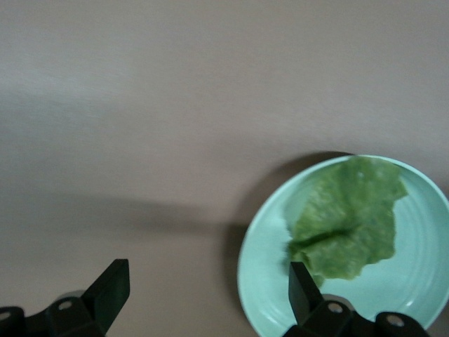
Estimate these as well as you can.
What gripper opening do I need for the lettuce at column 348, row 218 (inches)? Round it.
4 in

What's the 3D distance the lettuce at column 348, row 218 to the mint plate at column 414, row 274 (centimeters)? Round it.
10 cm

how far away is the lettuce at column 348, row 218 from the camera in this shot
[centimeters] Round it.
23 cm

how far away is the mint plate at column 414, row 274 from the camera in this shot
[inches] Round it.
10 in

